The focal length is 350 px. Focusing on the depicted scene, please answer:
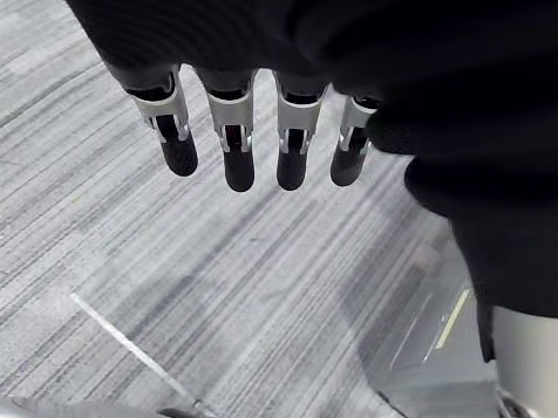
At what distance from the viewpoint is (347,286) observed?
56.9cm

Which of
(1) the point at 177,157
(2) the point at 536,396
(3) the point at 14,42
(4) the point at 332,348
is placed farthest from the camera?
(3) the point at 14,42

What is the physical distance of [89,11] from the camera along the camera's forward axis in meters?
0.078

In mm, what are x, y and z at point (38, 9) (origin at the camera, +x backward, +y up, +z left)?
(-797, 405, 490)

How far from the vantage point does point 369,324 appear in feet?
1.770

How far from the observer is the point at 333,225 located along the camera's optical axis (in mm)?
621

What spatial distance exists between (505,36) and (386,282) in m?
0.569

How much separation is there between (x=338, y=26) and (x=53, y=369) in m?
0.583

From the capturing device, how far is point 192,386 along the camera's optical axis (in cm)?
49.0

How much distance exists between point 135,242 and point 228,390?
0.270m

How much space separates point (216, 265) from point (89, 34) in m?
0.508

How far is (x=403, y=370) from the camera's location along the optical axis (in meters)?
0.506

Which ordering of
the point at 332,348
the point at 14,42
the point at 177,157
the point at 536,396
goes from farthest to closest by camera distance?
the point at 14,42 > the point at 332,348 > the point at 177,157 > the point at 536,396

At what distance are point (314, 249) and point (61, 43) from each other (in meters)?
0.647

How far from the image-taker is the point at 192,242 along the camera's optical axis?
0.590m

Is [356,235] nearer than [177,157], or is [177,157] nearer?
[177,157]

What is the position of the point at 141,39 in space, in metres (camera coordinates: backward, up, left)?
(-0.082, 0.036, 0.029)

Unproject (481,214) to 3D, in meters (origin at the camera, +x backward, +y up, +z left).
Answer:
(-0.067, -0.001, -0.040)

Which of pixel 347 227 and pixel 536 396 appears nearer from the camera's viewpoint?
pixel 536 396

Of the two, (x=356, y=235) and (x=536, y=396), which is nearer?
(x=536, y=396)

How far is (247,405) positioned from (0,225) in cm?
46.4

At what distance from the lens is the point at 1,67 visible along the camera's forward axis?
2.379ft

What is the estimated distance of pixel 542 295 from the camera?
0.239 ft
